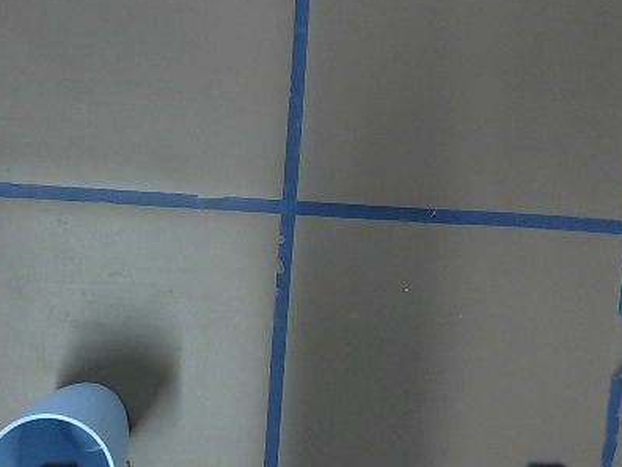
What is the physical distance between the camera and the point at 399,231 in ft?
1.711

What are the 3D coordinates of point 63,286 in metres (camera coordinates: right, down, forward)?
(-0.177, 0.039, 0.509)

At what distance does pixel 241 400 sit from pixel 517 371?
19.9cm

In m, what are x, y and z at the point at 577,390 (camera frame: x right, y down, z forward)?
(0.189, 0.112, 0.543)

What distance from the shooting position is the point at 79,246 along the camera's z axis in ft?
1.662

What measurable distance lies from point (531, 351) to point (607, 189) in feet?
0.411

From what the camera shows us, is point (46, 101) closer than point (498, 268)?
Yes

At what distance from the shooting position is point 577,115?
520 millimetres

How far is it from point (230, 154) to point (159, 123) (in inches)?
2.14

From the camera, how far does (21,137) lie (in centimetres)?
49.4

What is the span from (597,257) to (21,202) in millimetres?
409

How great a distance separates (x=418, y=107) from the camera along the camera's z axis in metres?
0.512

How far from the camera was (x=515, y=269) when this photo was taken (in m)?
0.530

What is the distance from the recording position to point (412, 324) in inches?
20.86

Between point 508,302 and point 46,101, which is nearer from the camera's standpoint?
point 46,101

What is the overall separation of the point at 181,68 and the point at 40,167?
0.122 m

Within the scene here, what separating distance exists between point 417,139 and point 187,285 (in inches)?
7.55

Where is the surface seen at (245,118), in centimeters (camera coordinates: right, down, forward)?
(-4.6, -8.0, 50.4)

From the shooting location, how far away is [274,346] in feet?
1.722

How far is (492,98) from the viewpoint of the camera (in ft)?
1.689
